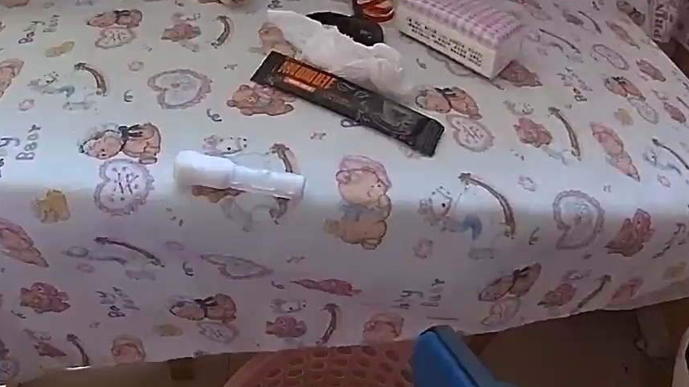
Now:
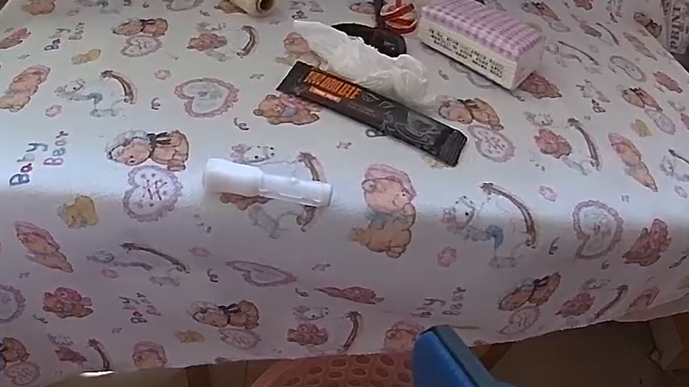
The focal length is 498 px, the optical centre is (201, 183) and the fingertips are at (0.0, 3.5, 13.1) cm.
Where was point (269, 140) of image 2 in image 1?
[242, 131]
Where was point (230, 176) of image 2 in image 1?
[201, 168]
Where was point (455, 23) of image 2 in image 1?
[433, 11]
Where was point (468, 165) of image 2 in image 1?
[445, 155]
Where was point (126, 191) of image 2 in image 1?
[97, 185]
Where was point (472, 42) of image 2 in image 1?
[450, 30]
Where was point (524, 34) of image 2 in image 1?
[504, 22]
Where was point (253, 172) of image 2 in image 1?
[225, 164]
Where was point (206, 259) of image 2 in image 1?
[181, 253]
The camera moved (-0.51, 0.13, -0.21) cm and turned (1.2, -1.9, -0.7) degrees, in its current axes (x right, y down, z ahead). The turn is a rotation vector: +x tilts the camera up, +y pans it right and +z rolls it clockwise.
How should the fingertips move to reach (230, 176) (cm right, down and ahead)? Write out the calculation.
Same point in image 1: (201, 168)
Lens distortion: small
Corrected for the turn = (201, 168) rotated by (-1.2, 1.9, 0.7) degrees = (218, 179)
Shift in x = 218 - 230 = -12 px
Pixels from centre = 218 - 201 = 17 px
Depth = (focal length * move right - pixels from centre * move ahead) / shift = (498 * (-0.51) - 17 * (-0.21)) / (-12) = (-253.98 - (-3.57)) / (-12) = -250.41 / (-12) = 20.9 cm
Right of the camera = (x - centre x) * depth / focal length = (230 - 201) * 20.9 / 498 = 1.2 cm
Down from the camera = (y - centre y) * depth / focal length = (176 - 183) * 20.9 / 498 = -0.3 cm
Offset = (right, down, depth) - fingertips = (1.2, -0.3, 20.9) - (0.0, 3.5, 13.1) = (1.2, -3.8, 7.8) cm
Between the fingers? no
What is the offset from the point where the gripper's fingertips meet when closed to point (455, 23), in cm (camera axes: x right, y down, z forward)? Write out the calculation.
Same point in image 1: (433, 11)
Lens distortion: too large to triangulate
Depth by eye ≈ 25.9 cm
Right of the camera ≈ 15.2 cm
Down from the camera ≈ -9.6 cm
Offset = (right, down, depth) - fingertips = (15.2, -9.6, 25.9) - (0.0, 3.5, 13.1) = (15.2, -13.1, 12.8) cm
Between the fingers? no
